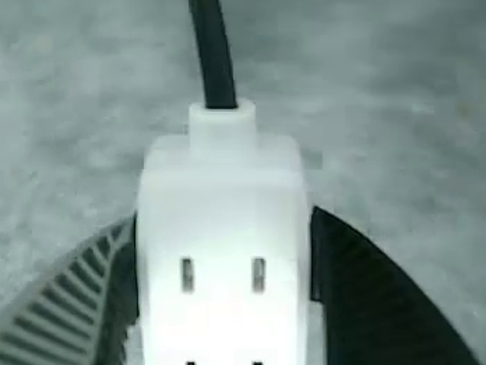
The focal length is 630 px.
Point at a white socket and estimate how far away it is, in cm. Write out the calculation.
Position in the image: (218, 195)
Edges: (137, 253), (309, 253)
Span in pixels = 309 - 137 = 172 px
Real span ≈ 3.1 cm
Depth = focal length · real span / span in pixels = 630 · 3.1 / 172 = 11.4 cm
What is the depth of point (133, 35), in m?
0.18
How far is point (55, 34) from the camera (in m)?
0.18
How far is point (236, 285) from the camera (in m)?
0.11
